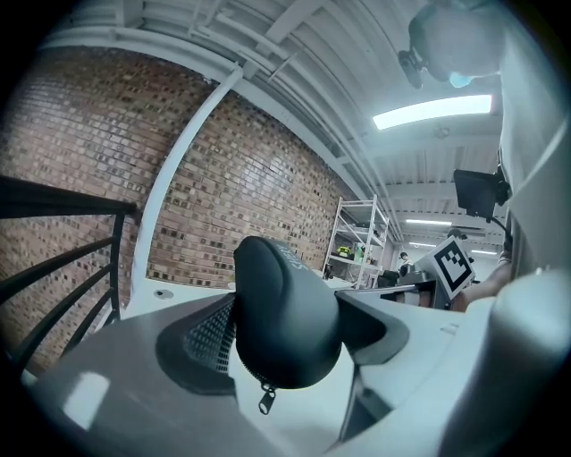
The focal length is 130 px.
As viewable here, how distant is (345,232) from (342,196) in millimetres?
690

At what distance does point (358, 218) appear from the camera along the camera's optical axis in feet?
8.03

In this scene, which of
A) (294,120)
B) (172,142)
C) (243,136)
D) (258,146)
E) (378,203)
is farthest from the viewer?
(378,203)

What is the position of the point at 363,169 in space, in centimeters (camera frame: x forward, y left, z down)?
(201.0, -133.5, -101.2)

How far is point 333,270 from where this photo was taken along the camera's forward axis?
7.303 ft

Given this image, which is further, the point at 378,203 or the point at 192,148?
the point at 378,203

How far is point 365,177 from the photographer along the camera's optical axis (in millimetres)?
2262

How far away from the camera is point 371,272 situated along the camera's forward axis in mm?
3496

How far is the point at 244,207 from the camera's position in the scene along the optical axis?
1212 millimetres

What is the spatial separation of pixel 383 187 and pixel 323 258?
1.92 metres

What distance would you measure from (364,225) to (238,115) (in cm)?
205.0

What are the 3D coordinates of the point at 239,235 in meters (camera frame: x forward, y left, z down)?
(1.208, 0.422, 0.067)

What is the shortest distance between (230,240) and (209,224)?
225 mm

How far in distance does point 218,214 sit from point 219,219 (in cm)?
4.6

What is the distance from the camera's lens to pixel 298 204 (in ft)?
5.30

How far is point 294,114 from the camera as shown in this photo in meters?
1.65

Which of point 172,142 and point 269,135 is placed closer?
point 172,142

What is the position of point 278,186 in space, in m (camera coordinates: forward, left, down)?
(1.416, 0.078, -0.456)

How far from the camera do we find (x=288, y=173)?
148.3 cm

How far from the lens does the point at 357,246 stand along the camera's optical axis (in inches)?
102.45

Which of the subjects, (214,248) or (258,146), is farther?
(258,146)

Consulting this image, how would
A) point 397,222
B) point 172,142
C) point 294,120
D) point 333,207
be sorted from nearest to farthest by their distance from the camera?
point 172,142, point 294,120, point 333,207, point 397,222

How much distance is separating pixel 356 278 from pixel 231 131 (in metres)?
3.06
